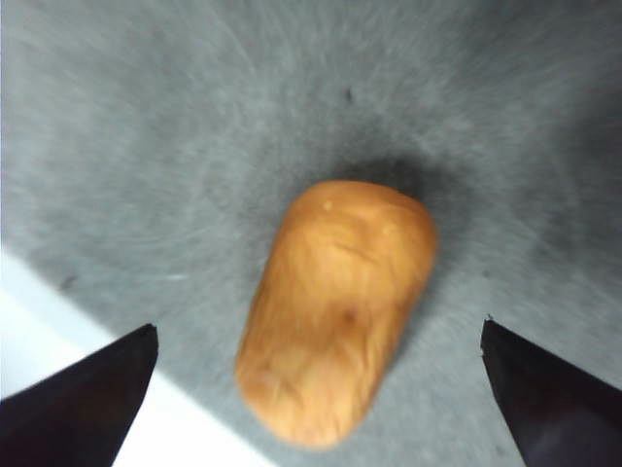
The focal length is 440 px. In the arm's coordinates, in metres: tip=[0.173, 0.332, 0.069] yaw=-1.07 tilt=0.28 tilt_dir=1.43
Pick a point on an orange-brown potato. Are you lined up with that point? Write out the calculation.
Orange-brown potato: at (335, 306)
Going straight down, the gripper lands at: (322, 337)
Error right in the image ≈ 0.004 m
Error up in the image ≈ 0.012 m
Image right, in the arm's axes = (cos(yaw), sin(yaw)) = (cos(-1.07), sin(-1.07)) = (0.480, -0.877)
Image up, in the arm's axes = (-sin(yaw), cos(yaw)) = (0.877, 0.480)
Move = error right × image right + error up × image up = 0.004 × (0.480, -0.877) + 0.012 × (0.877, 0.480) = (0.012, 0.002) m
Goal = tip + move = (0.173, 0.332) + (0.012, 0.002) = (0.185, 0.334) m
Distance to move = √(0.012² + 0.002²) = 0.012 m
Lined up (within 0.02 m)? 0.012 < 0.02, so yes
